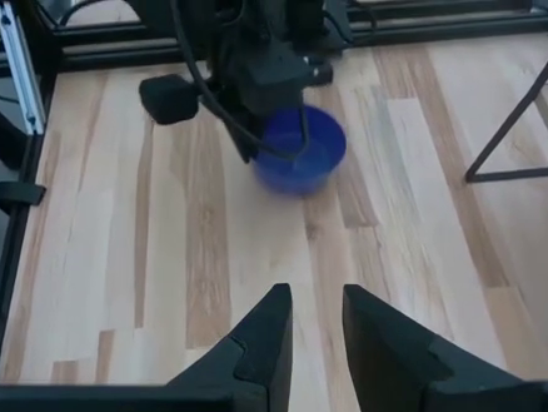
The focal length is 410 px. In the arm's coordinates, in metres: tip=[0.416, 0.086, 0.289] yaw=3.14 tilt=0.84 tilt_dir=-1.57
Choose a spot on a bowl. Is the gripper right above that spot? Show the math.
Bowl: at (302, 149)
Spot straight below the gripper: (291, 397)
Gap right in the image ~ 0.014 m
Gap up in the image ~ 0.265 m
Image right, in the arm's axes = (cos(yaw), sin(yaw)) = (cos(3.14), sin(3.14)) = (-1.000, 0.002)
Image up, in the arm's axes = (-sin(yaw), cos(yaw)) = (-0.002, -1.000)
Move = gap right * image right + gap up * image up = 0.014 * (-1.000, 0.002) + 0.265 * (-0.002, -1.000) = (-0.015, -0.265) m
Goal = tip + move = (0.416, 0.086) + (-0.015, -0.265) = (0.401, -0.179) m
Distance to move = sqrt((-0.015)**2 + (-0.265)**2) = 0.265 m
Lined up (within 0.02 m)? 0.265 >= 0.02, so no
